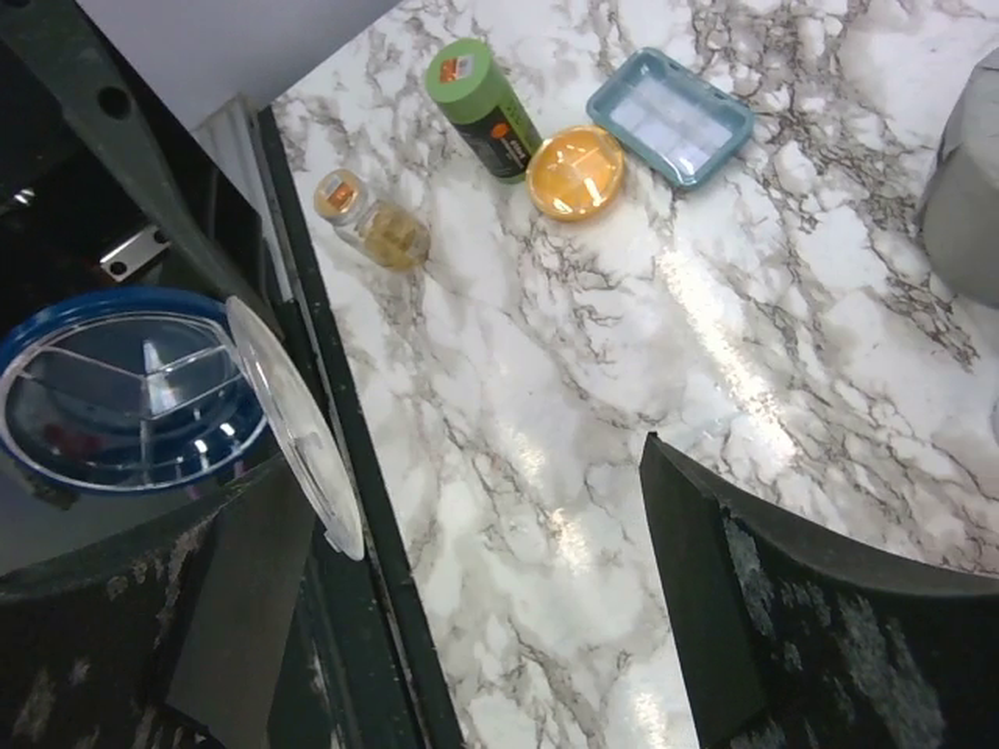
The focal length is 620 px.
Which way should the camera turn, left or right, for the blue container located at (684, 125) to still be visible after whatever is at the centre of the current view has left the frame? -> right
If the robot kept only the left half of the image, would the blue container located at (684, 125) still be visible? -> no
